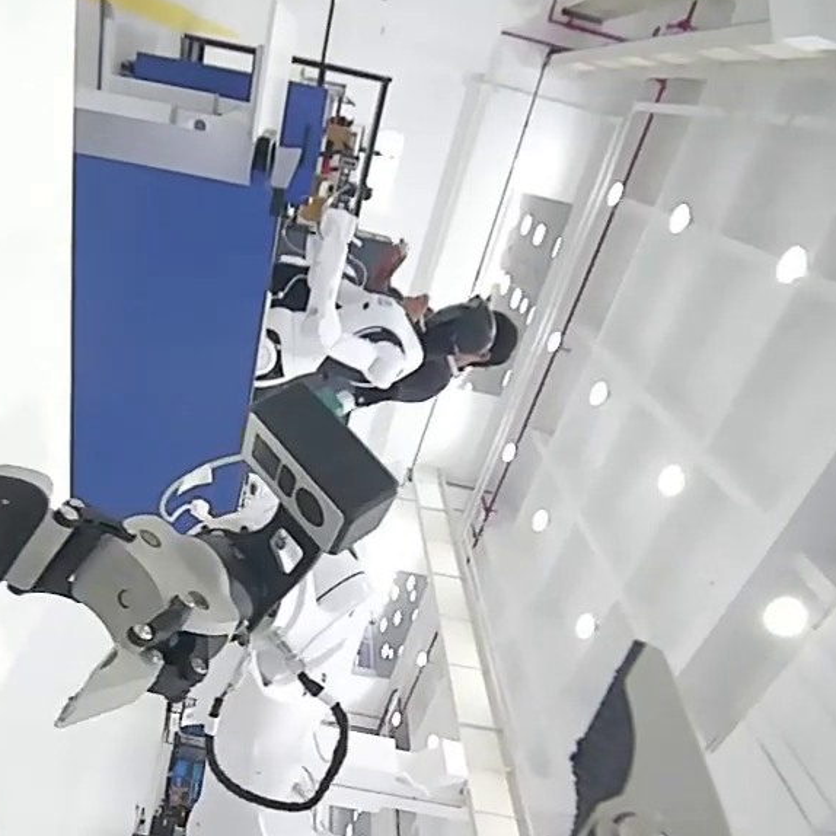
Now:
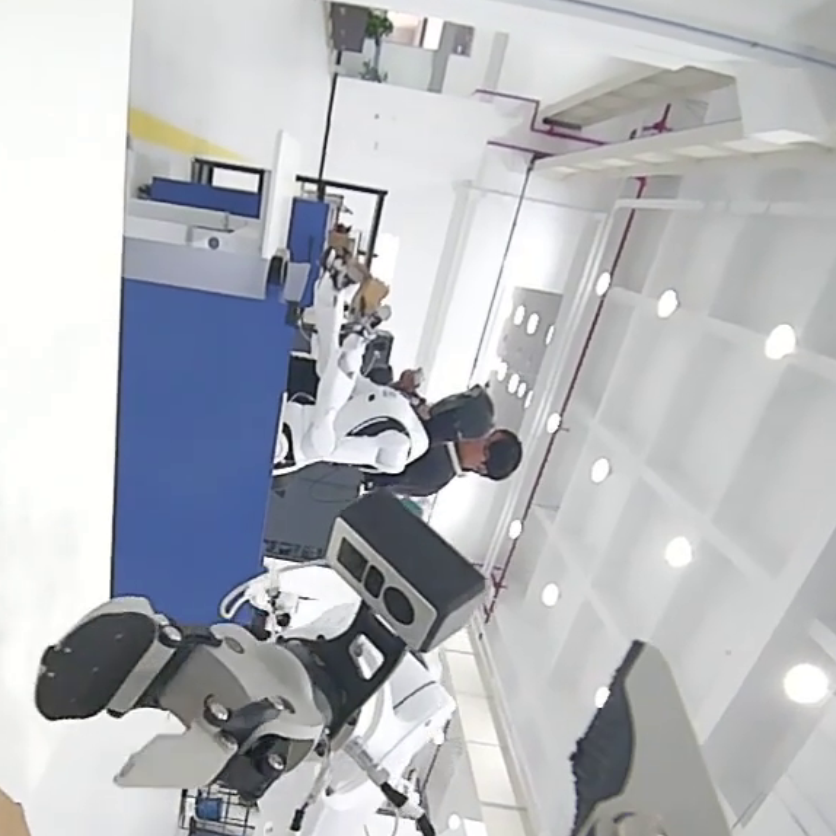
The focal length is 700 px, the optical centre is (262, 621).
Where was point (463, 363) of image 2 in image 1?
[465, 273]
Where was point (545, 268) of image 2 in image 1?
[555, 174]
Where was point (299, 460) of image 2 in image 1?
[287, 372]
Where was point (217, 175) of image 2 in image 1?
[208, 53]
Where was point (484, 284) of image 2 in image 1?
[491, 189]
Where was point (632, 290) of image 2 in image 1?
[645, 203]
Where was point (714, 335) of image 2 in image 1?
[725, 255]
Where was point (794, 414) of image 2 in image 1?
[799, 342]
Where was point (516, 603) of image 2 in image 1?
[505, 528]
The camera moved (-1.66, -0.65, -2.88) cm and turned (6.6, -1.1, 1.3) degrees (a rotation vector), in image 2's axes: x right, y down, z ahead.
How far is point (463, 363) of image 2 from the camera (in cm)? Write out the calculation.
Same point in image 1: (465, 273)
Lens distortion: small
Corrected for the turn = (465, 273) rotated by (-6.6, 1.1, -1.3) degrees = (463, 363)
Shift in x = 463 - 463 = 0 px, too small to triangulate
Depth by eye ≈ 655.5 cm
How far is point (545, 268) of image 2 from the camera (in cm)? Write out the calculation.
Same point in image 1: (555, 174)
Lens distortion: too large to triangulate
Depth by eye ≈ 614.9 cm
